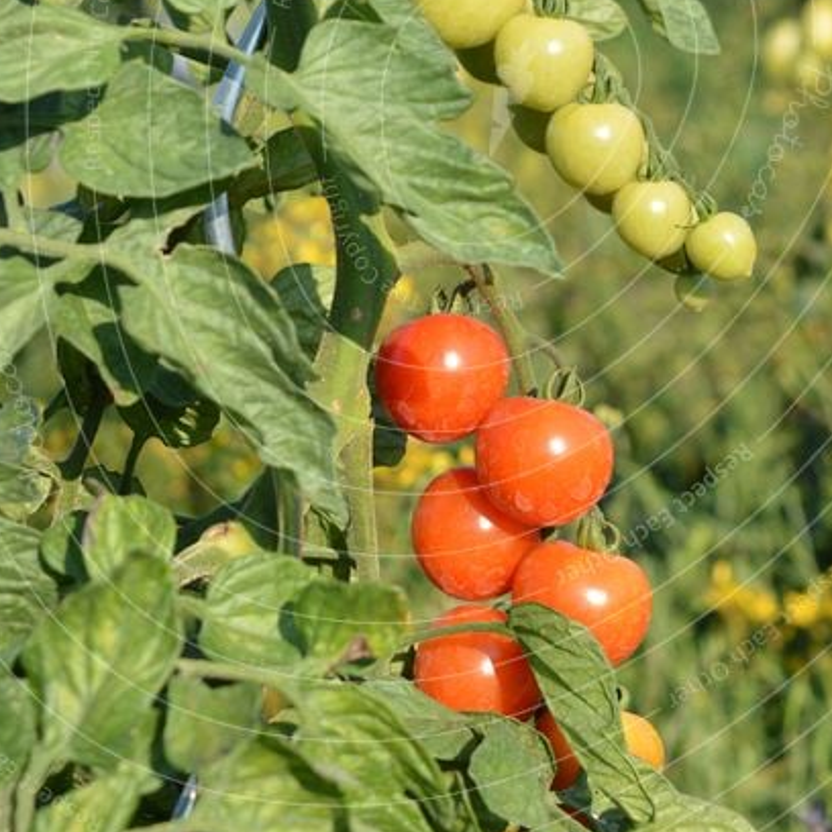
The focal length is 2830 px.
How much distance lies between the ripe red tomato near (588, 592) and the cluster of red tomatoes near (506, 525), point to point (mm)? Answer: Approx. 33 millimetres.
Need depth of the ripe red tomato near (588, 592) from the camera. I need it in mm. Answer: Approx. 759 millimetres.
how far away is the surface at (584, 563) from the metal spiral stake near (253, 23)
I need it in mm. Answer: Approx. 175 millimetres.
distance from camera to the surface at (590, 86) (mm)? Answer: Approx. 752 millimetres.
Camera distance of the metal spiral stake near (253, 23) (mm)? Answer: Approx. 707 millimetres.
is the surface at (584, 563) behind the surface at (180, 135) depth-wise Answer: Yes.
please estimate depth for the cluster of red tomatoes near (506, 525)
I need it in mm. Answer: Approx. 779 millimetres.
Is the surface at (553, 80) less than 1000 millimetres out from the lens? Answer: Yes.
